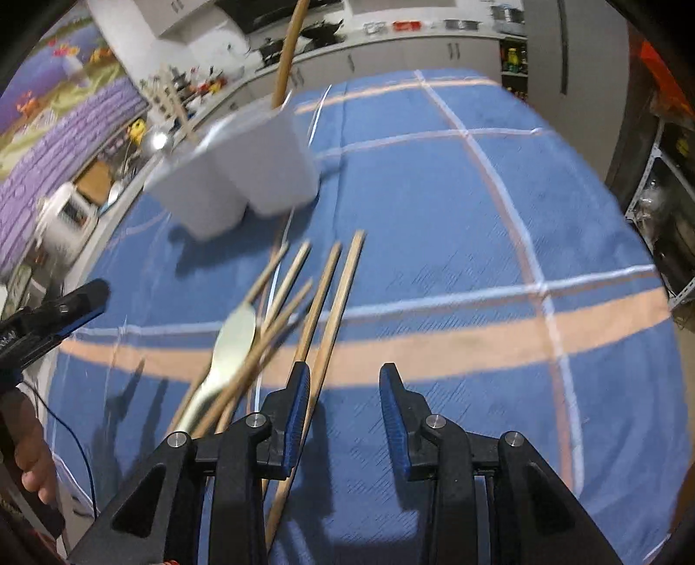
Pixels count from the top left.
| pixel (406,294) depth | 16.1cm |
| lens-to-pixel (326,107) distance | 36.2cm |
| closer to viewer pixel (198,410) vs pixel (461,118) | Pixel (198,410) |
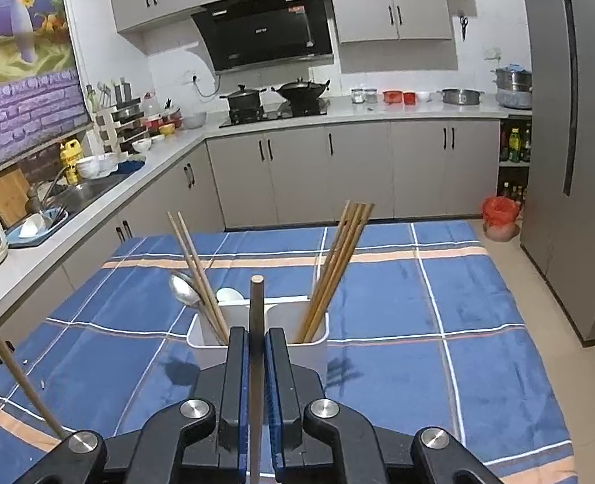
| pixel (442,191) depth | 230.5cm |
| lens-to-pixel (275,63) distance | 249.9cm |
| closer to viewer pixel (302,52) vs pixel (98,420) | Pixel (98,420) |
